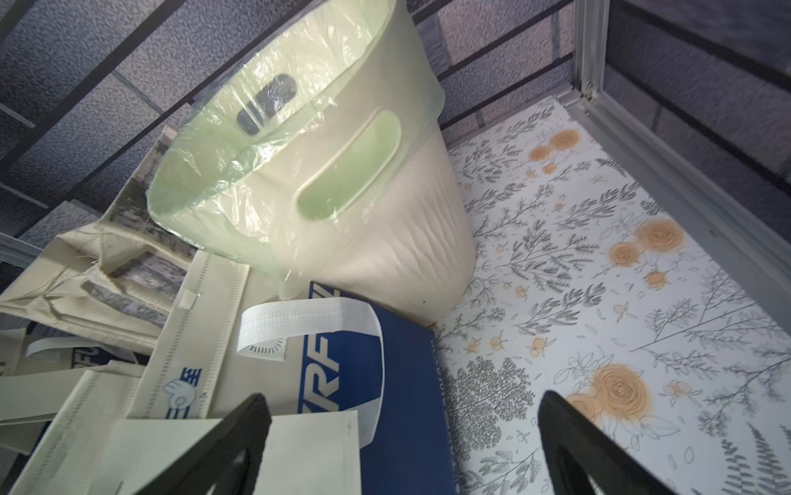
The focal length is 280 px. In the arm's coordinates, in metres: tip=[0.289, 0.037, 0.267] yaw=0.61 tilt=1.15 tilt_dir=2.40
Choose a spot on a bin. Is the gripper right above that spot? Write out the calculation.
Bin: at (303, 181)
Going straight down, the gripper lands at: (514, 449)
Gap right in the picture ≈ -0.056 m
Gap up in the picture ≈ 0.114 m
Picture right, in the arm's axes = (cos(yaw), sin(yaw)) = (cos(0.61), sin(0.61)) = (0.820, 0.573)
Picture up, in the arm's axes = (-sin(yaw), cos(yaw)) = (-0.573, 0.820)
Move = gap right × picture right + gap up × picture up = -0.056 × (0.820, 0.573) + 0.114 × (-0.573, 0.820) = (-0.111, 0.061) m
New position = tip + move = (0.289, 0.037) + (-0.111, 0.061) = (0.178, 0.098) m
Length of the move = √((-0.111)² + 0.061²) = 0.127 m
Lined up (within 0.02 m)? 0.127 ≥ 0.02, so no
